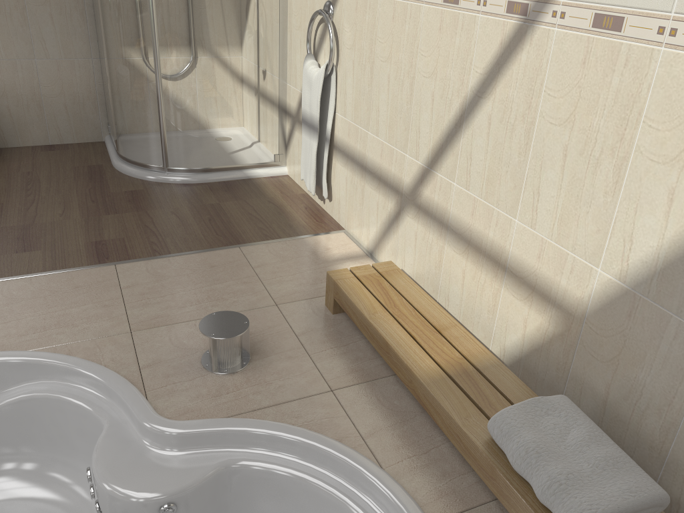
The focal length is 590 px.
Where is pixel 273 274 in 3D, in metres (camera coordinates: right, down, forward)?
(-0.27, 0.07, 2.33)

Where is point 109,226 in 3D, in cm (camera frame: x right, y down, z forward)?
(-103, -14, 264)

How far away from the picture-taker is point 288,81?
10.3ft

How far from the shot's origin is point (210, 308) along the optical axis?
2.09 metres

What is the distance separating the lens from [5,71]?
336cm

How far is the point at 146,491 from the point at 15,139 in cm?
285

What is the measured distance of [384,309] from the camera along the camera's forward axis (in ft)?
6.18

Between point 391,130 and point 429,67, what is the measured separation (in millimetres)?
339

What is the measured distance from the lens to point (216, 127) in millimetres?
3107

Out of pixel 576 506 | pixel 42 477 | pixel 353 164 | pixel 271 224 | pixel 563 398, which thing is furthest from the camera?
pixel 271 224

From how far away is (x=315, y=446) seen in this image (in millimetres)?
1515

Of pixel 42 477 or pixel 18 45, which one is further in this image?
pixel 18 45

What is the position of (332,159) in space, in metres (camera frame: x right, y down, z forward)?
(-0.05, -0.45, 2.76)

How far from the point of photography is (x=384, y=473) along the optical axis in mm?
1439

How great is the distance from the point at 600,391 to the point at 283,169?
7.48 feet

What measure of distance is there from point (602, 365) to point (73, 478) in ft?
5.15

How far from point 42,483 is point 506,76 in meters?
1.83

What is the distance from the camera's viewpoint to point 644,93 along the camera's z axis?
48.4 inches

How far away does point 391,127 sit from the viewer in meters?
2.21

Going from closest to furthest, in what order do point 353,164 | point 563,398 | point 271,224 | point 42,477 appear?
point 563,398
point 42,477
point 353,164
point 271,224

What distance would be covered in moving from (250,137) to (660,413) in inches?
96.8

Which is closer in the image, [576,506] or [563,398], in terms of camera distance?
[576,506]

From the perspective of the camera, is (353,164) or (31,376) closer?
(31,376)
